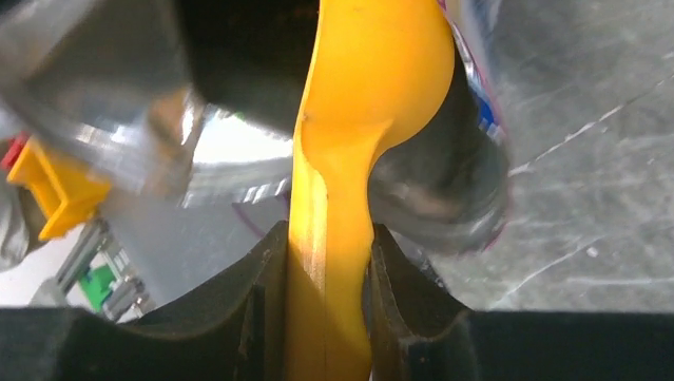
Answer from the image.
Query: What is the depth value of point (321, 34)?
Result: Point (321, 34) sits about 116 millimetres away.
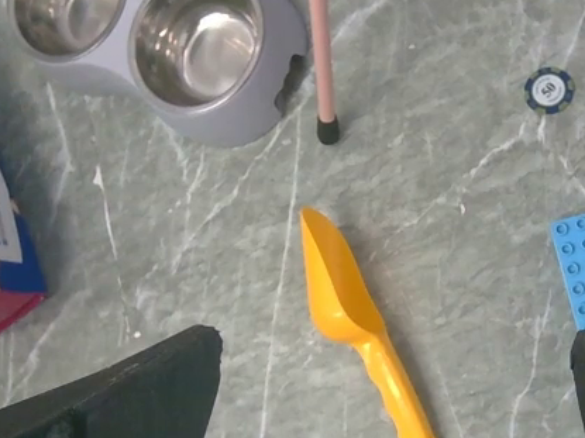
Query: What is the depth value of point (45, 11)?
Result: Point (45, 11) sits about 678 millimetres away.
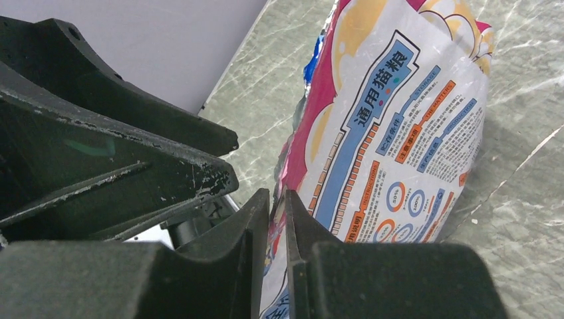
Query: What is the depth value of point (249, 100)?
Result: Point (249, 100) sits about 575 millimetres away.
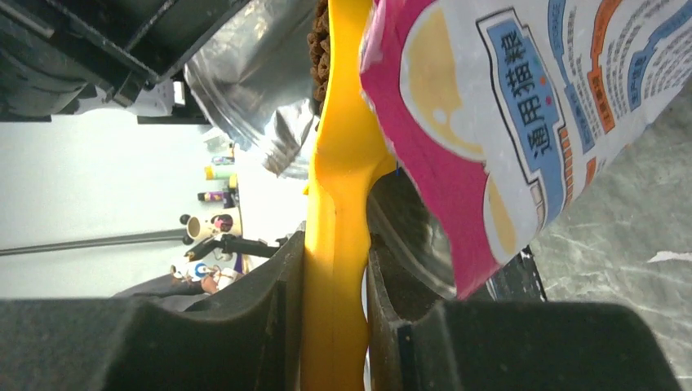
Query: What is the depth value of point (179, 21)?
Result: Point (179, 21) sits about 186 millimetres away.
